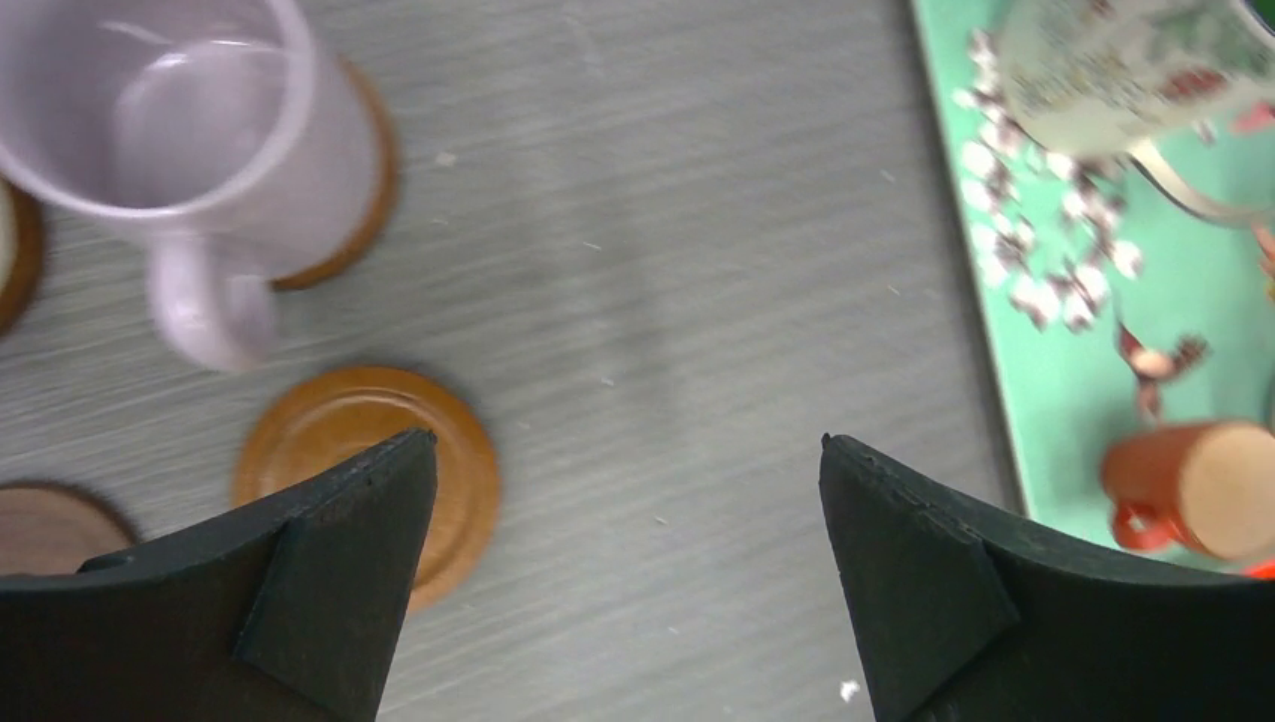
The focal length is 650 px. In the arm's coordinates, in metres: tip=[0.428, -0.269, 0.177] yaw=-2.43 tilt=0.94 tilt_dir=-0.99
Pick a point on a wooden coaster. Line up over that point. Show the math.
Wooden coaster: at (63, 527)
Going straight down, the gripper lands at: (572, 422)
Gap right in the picture ≈ -0.206 m
Gap up in the picture ≈ -0.041 m
Picture right, in the arm's axes = (cos(yaw), sin(yaw)) = (cos(-2.43), sin(-2.43)) = (-0.757, -0.653)
Picture up, in the arm's axes = (-sin(yaw), cos(yaw)) = (0.653, -0.757)
Move = gap right · picture right + gap up · picture up = -0.206 · (-0.757, -0.653) + (-0.041) · (0.653, -0.757) = (0.129, 0.166) m
New position = tip + move = (0.428, -0.269) + (0.129, 0.166) = (0.557, -0.103) m
Length of the move = √(0.129² + 0.166²) = 0.210 m
Lined up before moving (within 0.02 m)? 0.210 ≥ 0.02, so no
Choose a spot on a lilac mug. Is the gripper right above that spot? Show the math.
Lilac mug: at (188, 128)
Going straight down, the gripper lands at: (572, 422)
Gap right in the picture ≈ -0.142 m
Gap up in the picture ≈ 0.107 m
Picture right, in the arm's axes = (cos(yaw), sin(yaw)) = (cos(-2.43), sin(-2.43)) = (-0.757, -0.653)
Picture up, in the arm's axes = (-sin(yaw), cos(yaw)) = (0.653, -0.757)
Move = gap right · picture right + gap up · picture up = -0.142 · (-0.757, -0.653) + 0.107 · (0.653, -0.757) = (0.177, 0.012) m
New position = tip + move = (0.428, -0.269) + (0.177, 0.012) = (0.605, -0.257) m
Length of the move = √(0.177² + 0.012²) = 0.177 m
Lined up (within 0.02 m)? 0.177 ≥ 0.02, so no
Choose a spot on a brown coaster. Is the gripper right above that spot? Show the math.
Brown coaster: at (352, 406)
Going straight down, the gripper lands at: (572, 422)
Gap right in the picture ≈ -0.094 m
Gap up in the picture ≈ 0.007 m
Picture right, in the arm's axes = (cos(yaw), sin(yaw)) = (cos(-2.43), sin(-2.43)) = (-0.757, -0.653)
Picture up, in the arm's axes = (-sin(yaw), cos(yaw)) = (0.653, -0.757)
Move = gap right · picture right + gap up · picture up = -0.094 · (-0.757, -0.653) + 0.007 · (0.653, -0.757) = (0.076, 0.056) m
New position = tip + move = (0.428, -0.269) + (0.076, 0.056) = (0.504, -0.213) m
Length of the move = √(0.076² + 0.056²) = 0.094 m
Lined up (within 0.02 m)? 0.094 ≥ 0.02, so no
